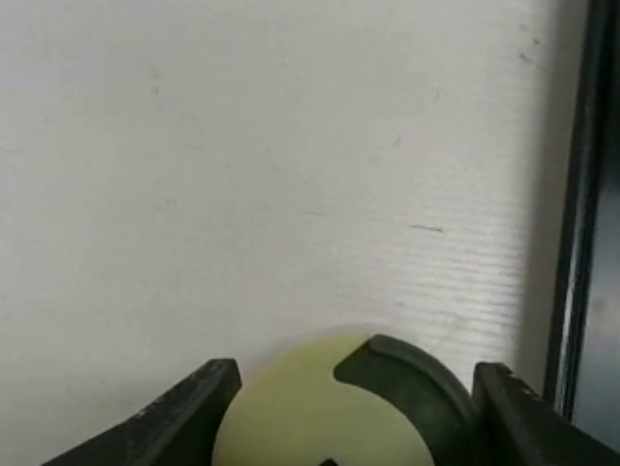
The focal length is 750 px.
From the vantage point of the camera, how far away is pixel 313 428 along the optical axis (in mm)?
116

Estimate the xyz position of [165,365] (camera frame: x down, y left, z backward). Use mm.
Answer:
(41, 44, -229)

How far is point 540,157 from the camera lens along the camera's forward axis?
9.32 inches

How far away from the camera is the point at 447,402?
117mm

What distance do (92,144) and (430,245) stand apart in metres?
0.111

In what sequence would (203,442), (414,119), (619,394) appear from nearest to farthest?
(203,442) → (619,394) → (414,119)

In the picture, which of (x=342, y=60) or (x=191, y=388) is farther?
(x=342, y=60)

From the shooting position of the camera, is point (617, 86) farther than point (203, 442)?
Yes

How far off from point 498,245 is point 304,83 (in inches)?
3.19

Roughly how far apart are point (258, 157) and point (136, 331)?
66mm

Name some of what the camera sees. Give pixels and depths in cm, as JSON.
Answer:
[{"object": "counter", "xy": [71, 117], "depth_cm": 24.5}]

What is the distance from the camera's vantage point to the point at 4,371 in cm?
23.1

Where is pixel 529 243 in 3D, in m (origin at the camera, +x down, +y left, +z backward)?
(0.003, -0.070, -0.232)

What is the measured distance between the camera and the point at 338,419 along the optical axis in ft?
0.378

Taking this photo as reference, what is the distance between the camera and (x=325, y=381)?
11.7 cm

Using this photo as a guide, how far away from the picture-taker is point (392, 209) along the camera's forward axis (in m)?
0.236

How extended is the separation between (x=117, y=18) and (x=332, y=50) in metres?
0.070

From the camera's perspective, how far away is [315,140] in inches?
9.48
